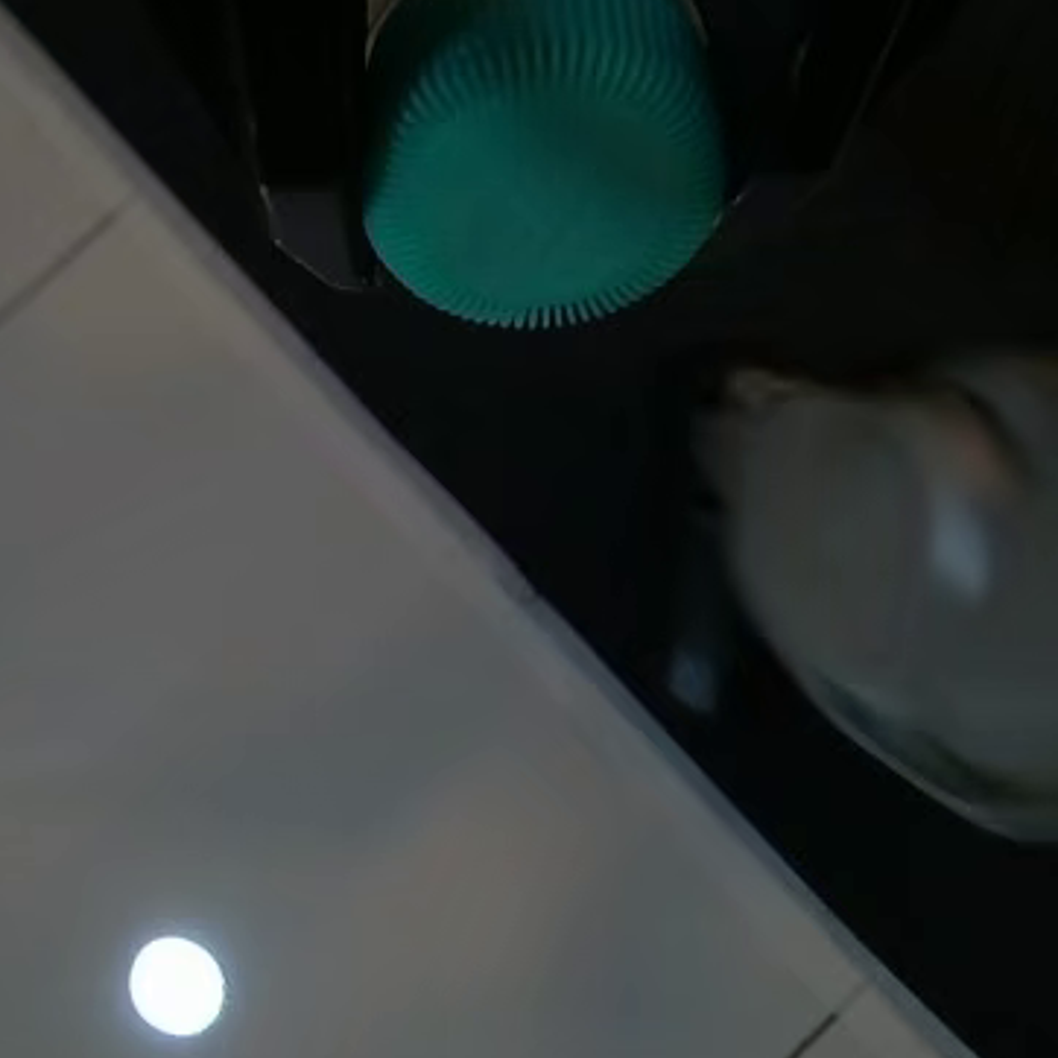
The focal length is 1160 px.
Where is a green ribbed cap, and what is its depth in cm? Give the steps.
Location: (542, 176)
Endpoints: (375, 131), (717, 131)
Apparent size = 717 − 375 = 342 px
Physical size ≈ 2.4 cm
Depth = focal length × physical size / apparent size = 1160 × 2.4 / 342 = 8.1 cm
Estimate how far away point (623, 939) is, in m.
0.505
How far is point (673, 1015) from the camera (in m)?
0.494
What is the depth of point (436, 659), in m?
0.545
